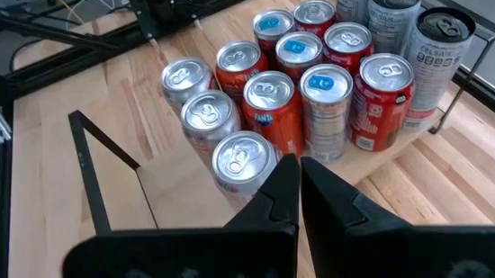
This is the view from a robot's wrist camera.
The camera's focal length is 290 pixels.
Which way the silver Diet Coke can at [188, 79] moves to reach the orange can at [273, 99], left or right in the image: right.
Which way the silver-topped can at [327, 85] moves to reach the silver Diet Coke can at [188, 79], left or right in the image: left.
